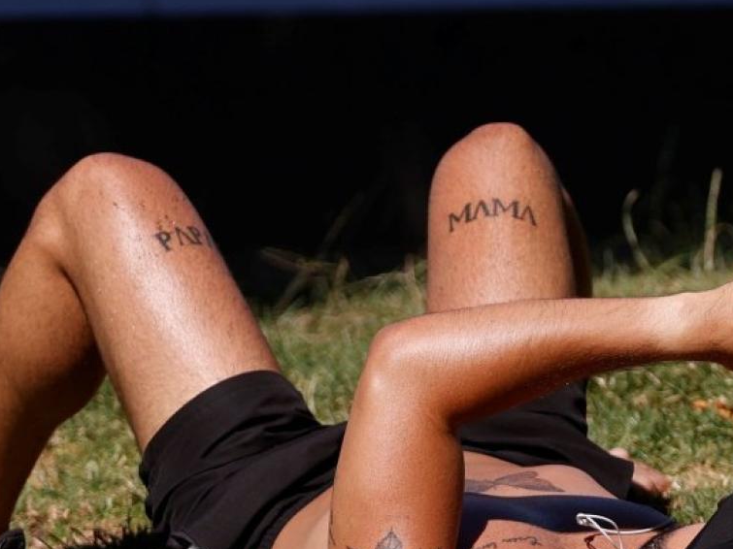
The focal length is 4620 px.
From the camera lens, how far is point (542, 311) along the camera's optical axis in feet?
20.7

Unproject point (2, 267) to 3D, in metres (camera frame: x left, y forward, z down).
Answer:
(1.00, 12.68, -0.02)

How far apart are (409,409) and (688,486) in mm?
2651

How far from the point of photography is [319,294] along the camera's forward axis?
12.0 meters

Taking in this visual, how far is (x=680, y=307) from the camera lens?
6.03 metres

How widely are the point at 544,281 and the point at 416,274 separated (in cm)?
411

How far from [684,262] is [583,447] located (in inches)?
167

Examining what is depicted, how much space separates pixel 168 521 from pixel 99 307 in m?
0.53

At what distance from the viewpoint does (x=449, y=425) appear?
6.34 meters

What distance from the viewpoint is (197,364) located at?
7.59 meters

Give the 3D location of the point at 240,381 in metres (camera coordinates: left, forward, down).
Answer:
(0.21, 7.52, 0.17)

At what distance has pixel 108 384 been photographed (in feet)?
34.9

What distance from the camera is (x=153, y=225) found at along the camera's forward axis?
782cm

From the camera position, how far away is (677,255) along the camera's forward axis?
39.5ft

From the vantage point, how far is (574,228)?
27.6ft

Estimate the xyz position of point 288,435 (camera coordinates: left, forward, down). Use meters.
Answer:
(0.12, 7.39, 0.26)

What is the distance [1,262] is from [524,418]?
206 inches
